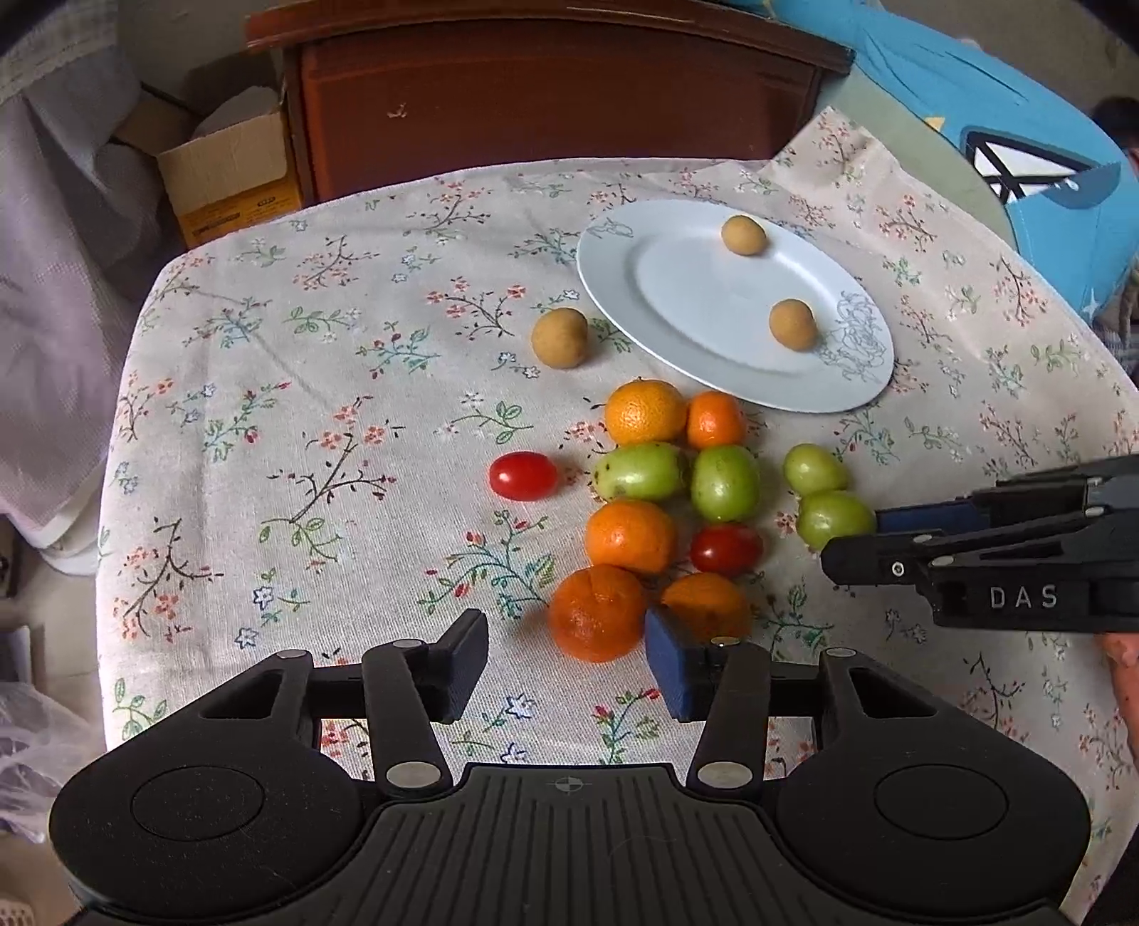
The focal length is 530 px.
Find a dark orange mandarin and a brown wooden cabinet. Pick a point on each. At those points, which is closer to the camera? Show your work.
Dark orange mandarin: at (596, 622), depth ≈ 16.3 cm
Brown wooden cabinet: at (540, 93), depth ≈ 30.8 cm
Depths: 16.3 < 30.8
Answer: dark orange mandarin
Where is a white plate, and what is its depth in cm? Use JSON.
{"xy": [683, 300], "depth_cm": 28.9}
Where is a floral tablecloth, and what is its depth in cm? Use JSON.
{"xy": [320, 398], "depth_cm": 22.8}
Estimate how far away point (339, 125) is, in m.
0.273
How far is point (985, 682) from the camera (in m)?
0.176
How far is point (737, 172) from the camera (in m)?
0.400
